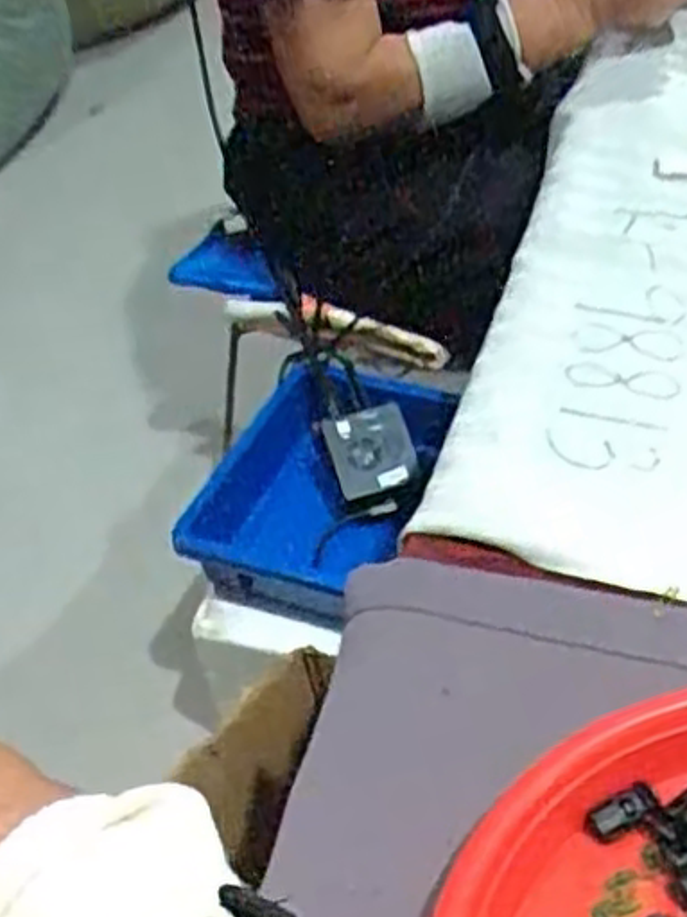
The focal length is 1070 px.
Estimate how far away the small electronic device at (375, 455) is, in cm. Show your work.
Edges: (362, 409), (392, 503)
True size ≈ 8.6 cm
Apparent size = √((392 - 362)² + (503 - 409)²) = 99 px
Depth = focal length × true size / apparent size = 1070 × 8.6 / 99 = 92.9 cm
